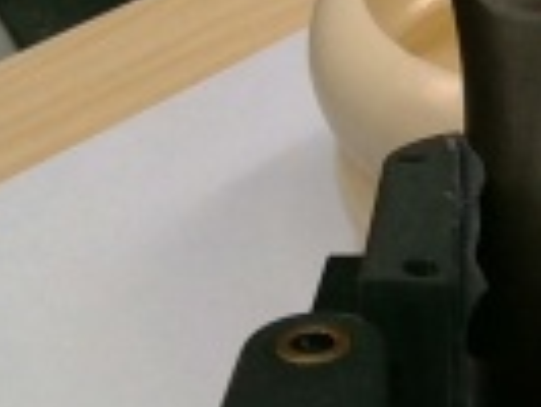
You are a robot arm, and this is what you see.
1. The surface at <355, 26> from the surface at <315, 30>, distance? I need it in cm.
It's about 1.3 centimeters.
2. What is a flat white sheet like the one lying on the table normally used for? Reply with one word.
Writing
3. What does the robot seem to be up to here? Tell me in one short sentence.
It seems to be positioning its gripper near a rounded cream-coloured vessel, perhaps to handle it.
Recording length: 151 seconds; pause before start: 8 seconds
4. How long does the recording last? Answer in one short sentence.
The recording lasts 151 seconds.
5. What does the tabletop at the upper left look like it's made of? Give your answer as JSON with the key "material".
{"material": "wood"}
